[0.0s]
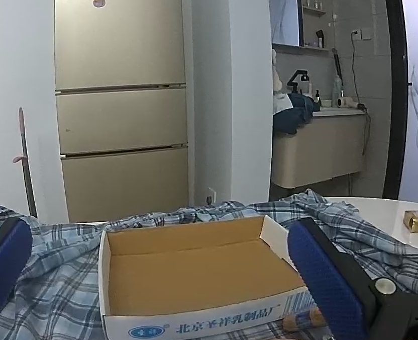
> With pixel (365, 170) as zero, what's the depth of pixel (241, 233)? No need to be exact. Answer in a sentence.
Depth difference is -65 inches.
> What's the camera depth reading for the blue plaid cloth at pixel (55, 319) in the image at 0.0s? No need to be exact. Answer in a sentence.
I'd say 10 inches.
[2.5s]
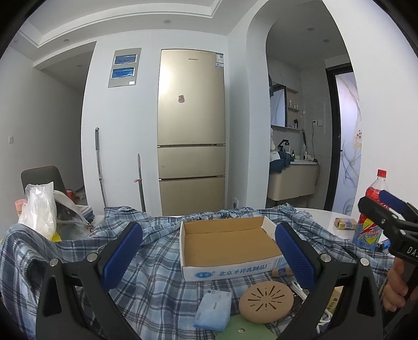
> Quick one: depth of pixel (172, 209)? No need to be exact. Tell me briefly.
Around 48 inches.
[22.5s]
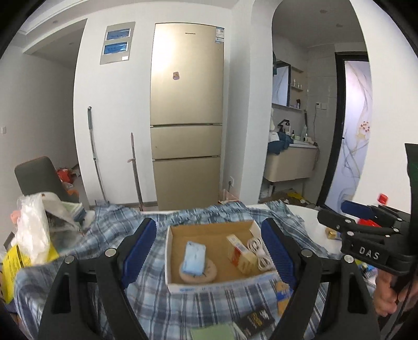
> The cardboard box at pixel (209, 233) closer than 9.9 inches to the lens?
Nope.
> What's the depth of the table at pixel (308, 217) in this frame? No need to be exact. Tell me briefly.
Approximately 20 inches.
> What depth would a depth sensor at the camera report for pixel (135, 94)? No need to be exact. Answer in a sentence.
It's roughly 51 inches from the lens.
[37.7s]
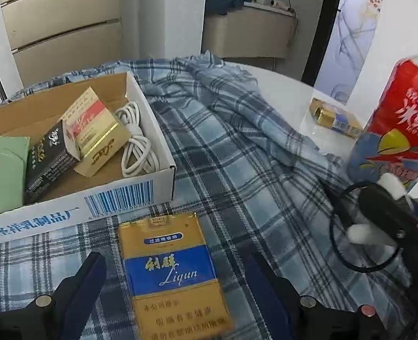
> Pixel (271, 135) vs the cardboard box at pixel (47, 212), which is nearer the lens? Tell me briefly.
the cardboard box at pixel (47, 212)
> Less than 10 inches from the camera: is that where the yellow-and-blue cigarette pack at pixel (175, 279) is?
Yep.
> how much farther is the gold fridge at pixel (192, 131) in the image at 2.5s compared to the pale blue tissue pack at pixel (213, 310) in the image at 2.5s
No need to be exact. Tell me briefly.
By about 39 inches.
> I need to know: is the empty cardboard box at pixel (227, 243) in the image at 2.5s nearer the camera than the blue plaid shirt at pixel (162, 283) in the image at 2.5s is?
Nope.
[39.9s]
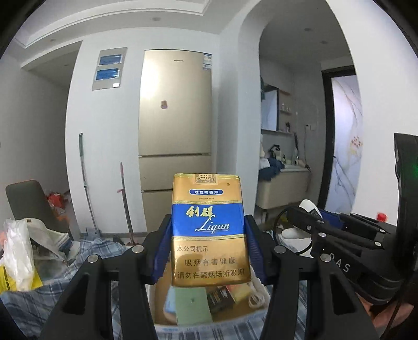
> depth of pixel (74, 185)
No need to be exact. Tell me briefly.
50 inches, roughly.
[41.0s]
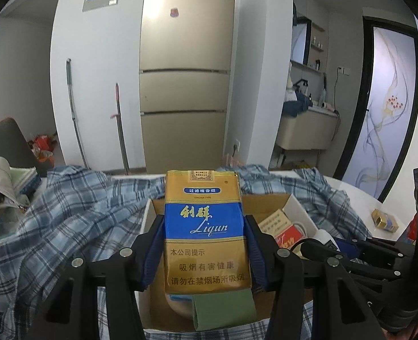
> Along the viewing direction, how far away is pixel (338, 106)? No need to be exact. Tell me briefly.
59 inches from the camera.
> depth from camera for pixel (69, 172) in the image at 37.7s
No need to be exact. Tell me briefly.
Depth: 7 inches.
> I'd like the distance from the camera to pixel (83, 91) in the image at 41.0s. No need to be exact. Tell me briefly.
About 43 inches from the camera.
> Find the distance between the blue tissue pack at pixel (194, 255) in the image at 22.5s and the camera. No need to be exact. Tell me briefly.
Estimated at 12 inches.
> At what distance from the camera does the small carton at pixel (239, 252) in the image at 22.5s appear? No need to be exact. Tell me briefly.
Looks like 12 inches.
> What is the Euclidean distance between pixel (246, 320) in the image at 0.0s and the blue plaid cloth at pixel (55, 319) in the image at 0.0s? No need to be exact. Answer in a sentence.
They're about 7 inches apart.
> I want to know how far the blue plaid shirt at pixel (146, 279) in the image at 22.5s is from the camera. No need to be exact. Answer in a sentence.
It's roughly 11 inches from the lens.
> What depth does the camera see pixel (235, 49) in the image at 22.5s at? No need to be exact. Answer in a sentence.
I'd estimate 49 inches.
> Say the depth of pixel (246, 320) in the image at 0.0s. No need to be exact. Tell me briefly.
11 inches.
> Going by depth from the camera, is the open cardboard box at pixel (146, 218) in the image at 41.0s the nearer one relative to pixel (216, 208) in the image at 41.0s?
Nope.
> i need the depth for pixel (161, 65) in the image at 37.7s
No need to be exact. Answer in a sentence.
Pixel (161, 65) in the image at 37.7s sits about 12 inches away.
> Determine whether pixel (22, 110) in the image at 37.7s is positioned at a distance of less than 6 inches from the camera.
Nope.
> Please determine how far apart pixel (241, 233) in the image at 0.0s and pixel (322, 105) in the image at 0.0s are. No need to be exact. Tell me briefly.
Approximately 76 inches.
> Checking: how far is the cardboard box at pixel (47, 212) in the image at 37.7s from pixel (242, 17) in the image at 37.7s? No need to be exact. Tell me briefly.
Straight line: 58 inches.
